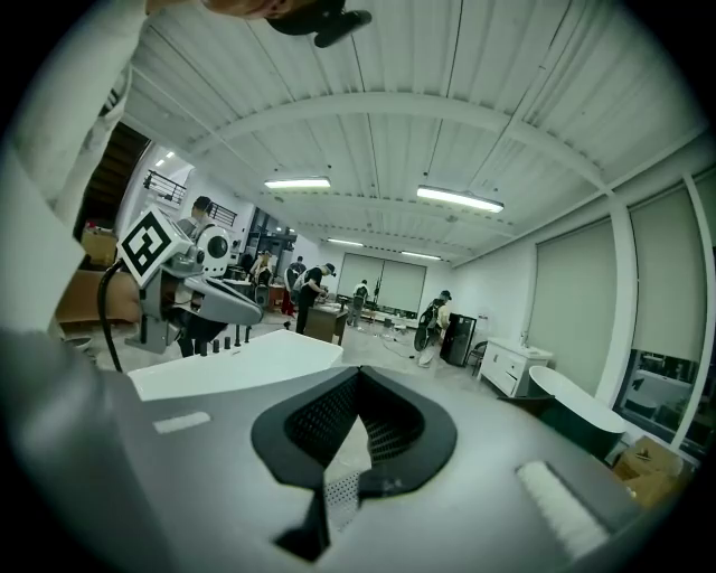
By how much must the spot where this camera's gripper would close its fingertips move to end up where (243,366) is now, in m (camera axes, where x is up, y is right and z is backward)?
(-0.502, -0.758, -0.789)

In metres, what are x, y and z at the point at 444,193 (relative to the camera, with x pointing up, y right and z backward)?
(1.078, 1.022, -1.790)

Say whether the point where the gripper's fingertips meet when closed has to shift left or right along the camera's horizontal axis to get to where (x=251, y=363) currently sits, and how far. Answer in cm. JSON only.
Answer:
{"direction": "left", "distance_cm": 73.7}

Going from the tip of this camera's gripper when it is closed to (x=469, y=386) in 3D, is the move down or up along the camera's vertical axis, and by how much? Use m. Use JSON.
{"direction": "down", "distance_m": 1.591}

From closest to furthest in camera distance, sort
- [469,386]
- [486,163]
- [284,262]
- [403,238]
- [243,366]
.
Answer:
[243,366]
[486,163]
[469,386]
[403,238]
[284,262]

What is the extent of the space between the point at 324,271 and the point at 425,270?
3362 mm

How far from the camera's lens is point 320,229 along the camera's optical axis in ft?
15.24

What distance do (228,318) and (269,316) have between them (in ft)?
14.40

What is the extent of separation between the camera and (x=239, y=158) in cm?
203.5

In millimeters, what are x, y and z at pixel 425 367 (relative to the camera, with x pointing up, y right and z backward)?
(-1573, 1181, -2759)

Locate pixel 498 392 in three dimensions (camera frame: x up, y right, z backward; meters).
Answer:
(-1.723, 2.136, -1.890)

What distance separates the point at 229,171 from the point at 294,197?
1.43 m

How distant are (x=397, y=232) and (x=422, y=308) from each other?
7.746 feet

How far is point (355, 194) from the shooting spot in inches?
113.78

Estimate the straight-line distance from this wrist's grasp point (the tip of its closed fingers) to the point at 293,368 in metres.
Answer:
1.18

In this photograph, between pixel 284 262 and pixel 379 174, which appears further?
pixel 284 262

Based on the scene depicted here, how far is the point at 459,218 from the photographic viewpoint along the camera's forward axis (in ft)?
8.48

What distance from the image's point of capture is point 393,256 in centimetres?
499.1

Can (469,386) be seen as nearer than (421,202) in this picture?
Yes

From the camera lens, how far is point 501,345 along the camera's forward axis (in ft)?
6.53

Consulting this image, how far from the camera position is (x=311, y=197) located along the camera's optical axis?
3152mm

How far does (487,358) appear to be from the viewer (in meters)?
2.26

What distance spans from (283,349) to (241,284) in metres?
2.69

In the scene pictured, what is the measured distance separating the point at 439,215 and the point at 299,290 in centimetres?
269.9

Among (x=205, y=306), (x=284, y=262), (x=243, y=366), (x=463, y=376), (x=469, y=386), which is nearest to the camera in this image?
(x=205, y=306)

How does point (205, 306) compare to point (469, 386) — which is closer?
point (205, 306)

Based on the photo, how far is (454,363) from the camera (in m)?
2.99
